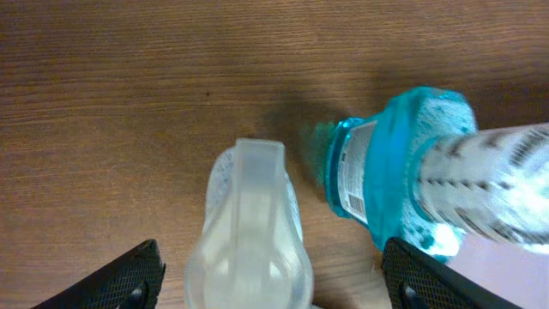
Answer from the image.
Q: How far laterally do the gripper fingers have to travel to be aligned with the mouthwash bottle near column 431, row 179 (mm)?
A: 52 mm to the right.
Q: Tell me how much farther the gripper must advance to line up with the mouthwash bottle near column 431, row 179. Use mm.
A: That'd be 8 mm.
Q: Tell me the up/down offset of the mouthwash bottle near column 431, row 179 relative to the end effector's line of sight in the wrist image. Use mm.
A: Nudge it 25 mm up.
